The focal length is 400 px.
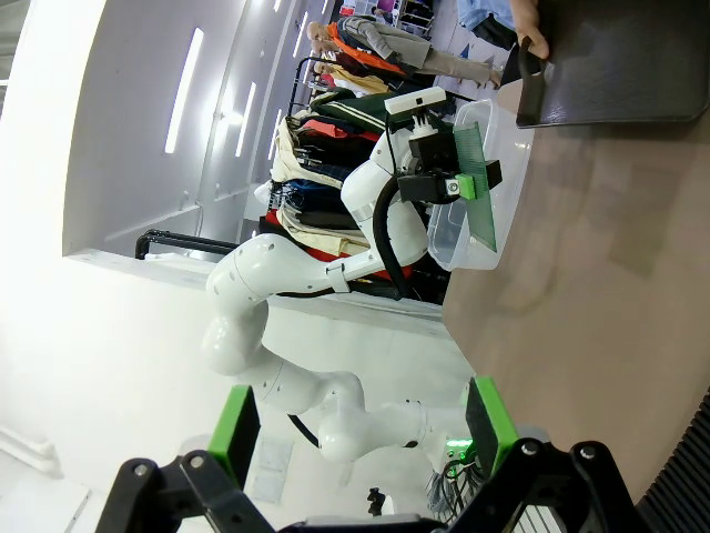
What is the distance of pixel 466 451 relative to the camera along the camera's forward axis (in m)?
0.85

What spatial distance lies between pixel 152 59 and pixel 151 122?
49.2cm

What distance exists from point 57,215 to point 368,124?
1710mm

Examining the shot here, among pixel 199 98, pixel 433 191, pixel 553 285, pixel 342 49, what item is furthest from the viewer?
pixel 199 98

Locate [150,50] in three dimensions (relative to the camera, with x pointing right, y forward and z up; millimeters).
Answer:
(-1365, 2110, 1491)

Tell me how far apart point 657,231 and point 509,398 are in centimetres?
35.7

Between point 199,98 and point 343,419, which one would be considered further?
point 199,98

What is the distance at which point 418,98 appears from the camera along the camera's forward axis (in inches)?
18.55

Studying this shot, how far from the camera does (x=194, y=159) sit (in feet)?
11.98

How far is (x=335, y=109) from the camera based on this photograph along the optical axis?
5.720 feet

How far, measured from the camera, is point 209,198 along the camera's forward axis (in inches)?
171.45

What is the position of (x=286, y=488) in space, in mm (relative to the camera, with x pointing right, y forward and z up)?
(-426, 2197, -1303)

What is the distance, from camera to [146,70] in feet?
7.10

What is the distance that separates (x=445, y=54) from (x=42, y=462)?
4490mm

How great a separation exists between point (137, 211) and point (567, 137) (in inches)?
114.17

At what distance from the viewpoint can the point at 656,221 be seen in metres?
0.35

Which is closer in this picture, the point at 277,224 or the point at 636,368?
the point at 636,368

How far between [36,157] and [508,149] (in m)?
2.27

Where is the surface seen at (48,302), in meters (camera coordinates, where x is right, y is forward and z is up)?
(-1.802, 1.847, -0.158)

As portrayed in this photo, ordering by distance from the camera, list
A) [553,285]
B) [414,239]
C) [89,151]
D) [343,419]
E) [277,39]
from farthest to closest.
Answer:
[277,39]
[89,151]
[343,419]
[414,239]
[553,285]

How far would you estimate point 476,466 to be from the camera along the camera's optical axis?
2.655 ft

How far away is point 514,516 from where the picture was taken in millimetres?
76

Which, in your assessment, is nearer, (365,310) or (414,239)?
(414,239)
